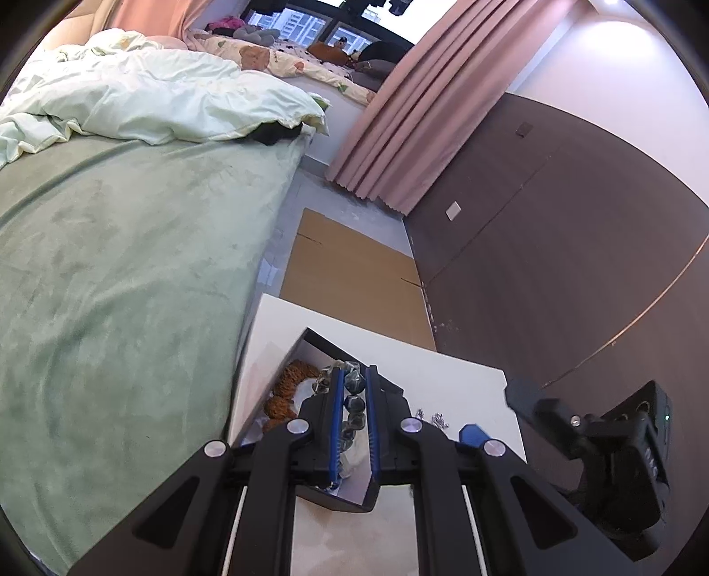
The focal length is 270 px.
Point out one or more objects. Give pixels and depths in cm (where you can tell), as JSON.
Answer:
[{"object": "green sheet", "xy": [111, 275]}, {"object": "dark wood wall", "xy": [554, 248], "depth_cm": 75.1}, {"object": "black jewelry box", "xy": [319, 350], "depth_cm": 23.4}, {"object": "dark green bead bracelet", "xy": [355, 401]}, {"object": "brown bead bracelet", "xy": [286, 390]}]

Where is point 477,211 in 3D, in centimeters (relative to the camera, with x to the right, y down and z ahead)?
(60.1, -44.8, 117.3)

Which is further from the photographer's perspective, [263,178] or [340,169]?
[340,169]

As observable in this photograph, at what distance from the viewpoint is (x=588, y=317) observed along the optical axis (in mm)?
582

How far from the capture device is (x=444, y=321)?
117.9 centimetres

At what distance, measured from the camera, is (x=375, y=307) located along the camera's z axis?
1122mm

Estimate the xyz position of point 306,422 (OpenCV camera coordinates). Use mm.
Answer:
(-15, 38, 81)

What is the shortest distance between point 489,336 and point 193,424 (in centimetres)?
98.1

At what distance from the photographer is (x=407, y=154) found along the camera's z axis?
141.5 centimetres

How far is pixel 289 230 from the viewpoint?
45.11 inches

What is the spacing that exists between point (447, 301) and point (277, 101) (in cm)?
104.6

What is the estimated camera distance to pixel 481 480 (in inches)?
2.36

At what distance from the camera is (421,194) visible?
5.339 ft

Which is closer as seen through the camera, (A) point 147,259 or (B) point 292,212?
(A) point 147,259

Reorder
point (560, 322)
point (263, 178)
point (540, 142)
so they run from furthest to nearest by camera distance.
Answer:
point (540, 142), point (560, 322), point (263, 178)

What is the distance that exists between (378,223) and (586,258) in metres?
1.206

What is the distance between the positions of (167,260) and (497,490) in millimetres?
330

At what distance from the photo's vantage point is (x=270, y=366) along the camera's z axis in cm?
25.1
